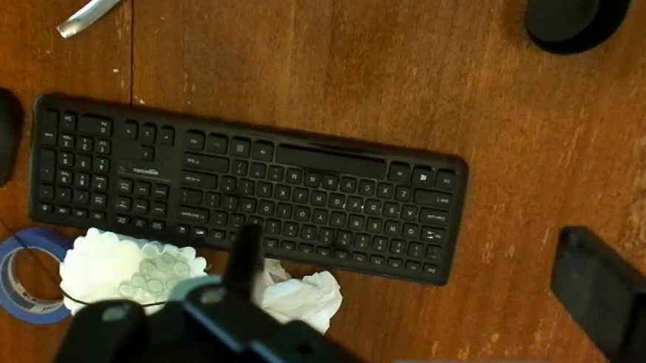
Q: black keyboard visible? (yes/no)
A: yes
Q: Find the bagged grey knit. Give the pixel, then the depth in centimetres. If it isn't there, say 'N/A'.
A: N/A
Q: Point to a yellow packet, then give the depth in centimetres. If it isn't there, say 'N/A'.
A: N/A
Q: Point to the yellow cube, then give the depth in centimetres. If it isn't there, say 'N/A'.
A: N/A
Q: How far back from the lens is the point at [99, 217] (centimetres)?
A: I'd say 56.8 centimeters.
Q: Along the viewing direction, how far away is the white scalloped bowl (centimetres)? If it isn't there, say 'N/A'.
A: Depth: 55.0 centimeters.
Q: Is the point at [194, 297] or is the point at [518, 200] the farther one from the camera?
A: the point at [518, 200]
